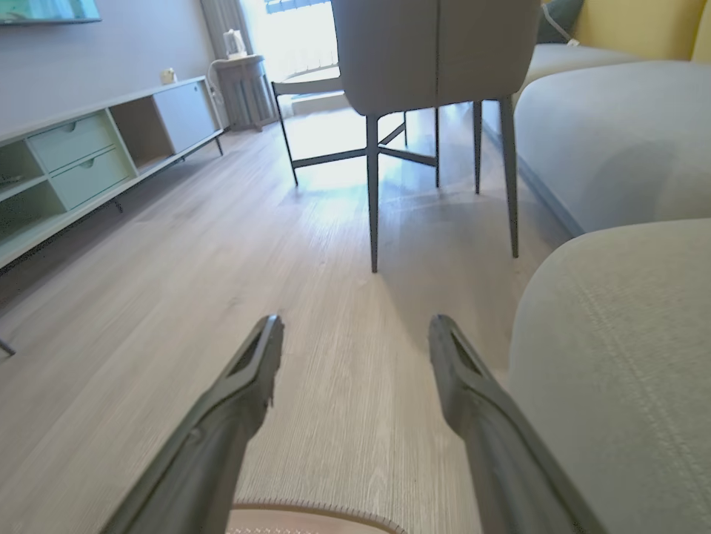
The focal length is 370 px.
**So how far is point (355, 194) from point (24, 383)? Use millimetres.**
About 1240 millimetres, straight-line.

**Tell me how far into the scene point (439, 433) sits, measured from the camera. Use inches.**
It's roughly 23.4 inches from the lens.

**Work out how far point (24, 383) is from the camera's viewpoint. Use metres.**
It's 0.901 metres away.

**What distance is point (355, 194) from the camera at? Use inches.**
Estimated at 61.9 inches.

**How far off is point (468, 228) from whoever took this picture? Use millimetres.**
Somewhere near 1145 millimetres.

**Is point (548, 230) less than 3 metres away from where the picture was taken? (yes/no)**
yes

